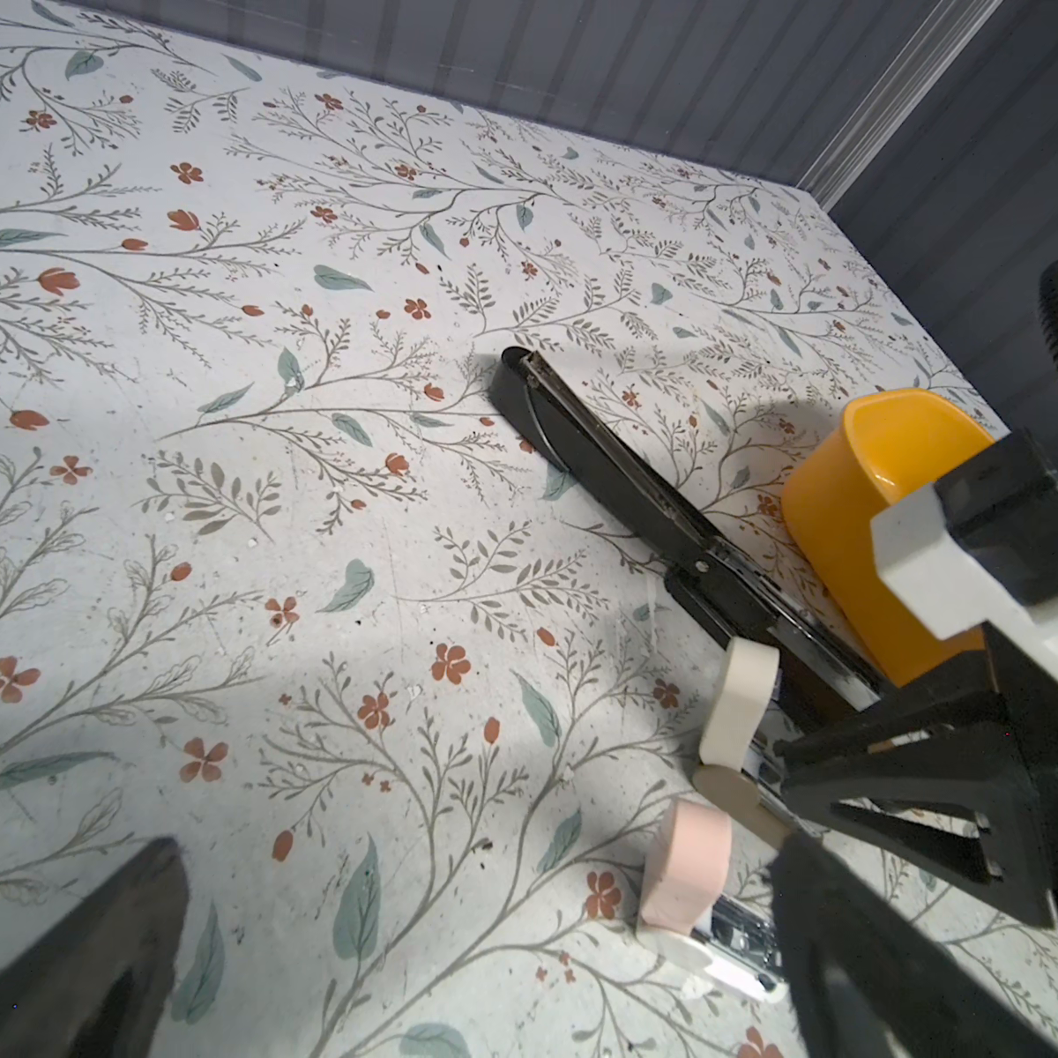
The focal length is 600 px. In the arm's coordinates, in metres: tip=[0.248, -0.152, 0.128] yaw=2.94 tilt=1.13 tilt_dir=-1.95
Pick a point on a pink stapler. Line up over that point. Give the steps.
Pink stapler: pixel (685, 871)
Spot straight below the gripper: (343, 932)
Offset right in the image ≈ 0.083 m
Offset up in the image ≈ 0.010 m
Image right, in the arm's axes = (cos(yaw), sin(yaw)) = (cos(2.94), sin(2.94)) = (-0.980, 0.200)
Image up, in the arm's axes = (-sin(yaw), cos(yaw)) = (-0.200, -0.980)
Move = offset right × image right + offset up × image up = 0.083 × (-0.980, 0.200) + 0.010 × (-0.200, -0.980) = (-0.083, 0.007) m
Goal = tip + move = (0.248, -0.152) + (-0.083, 0.007) = (0.165, -0.145) m
Length of the move = √((-0.083)² + 0.007²) = 0.083 m
Lined up before moving (within 0.02 m)? 0.083 ≥ 0.02, so no
